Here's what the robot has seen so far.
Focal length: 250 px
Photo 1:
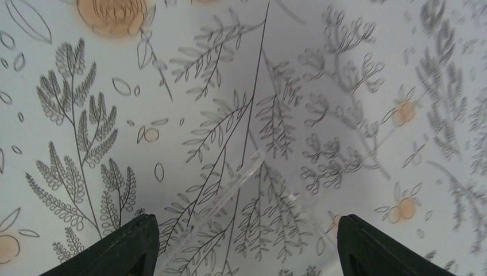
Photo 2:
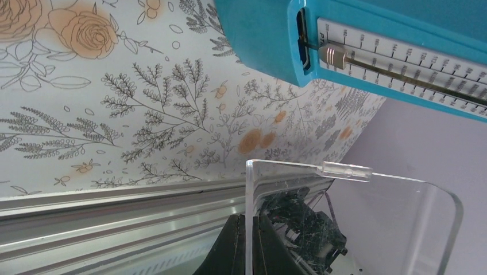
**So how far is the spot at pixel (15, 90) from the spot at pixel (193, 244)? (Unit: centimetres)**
Around 31.8 cm.

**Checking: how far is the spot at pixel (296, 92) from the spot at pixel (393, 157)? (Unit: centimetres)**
Around 51.3 cm.

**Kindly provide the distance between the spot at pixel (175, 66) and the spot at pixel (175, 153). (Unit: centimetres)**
Around 9.1 cm.

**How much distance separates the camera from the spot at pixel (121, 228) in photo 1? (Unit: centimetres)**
Around 7.7 cm.

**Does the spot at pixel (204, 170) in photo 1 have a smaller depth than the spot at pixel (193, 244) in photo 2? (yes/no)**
Yes.

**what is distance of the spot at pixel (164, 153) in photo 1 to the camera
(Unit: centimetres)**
Around 10.8 cm.

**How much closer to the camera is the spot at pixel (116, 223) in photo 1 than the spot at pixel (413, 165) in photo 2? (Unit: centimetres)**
56.2 cm.

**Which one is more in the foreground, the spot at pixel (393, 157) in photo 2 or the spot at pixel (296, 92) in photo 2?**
The spot at pixel (296, 92) in photo 2.

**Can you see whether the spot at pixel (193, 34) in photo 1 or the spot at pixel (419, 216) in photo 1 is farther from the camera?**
The spot at pixel (419, 216) in photo 1.

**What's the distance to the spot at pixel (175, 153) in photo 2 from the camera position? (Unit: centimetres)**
Around 24.6 cm.

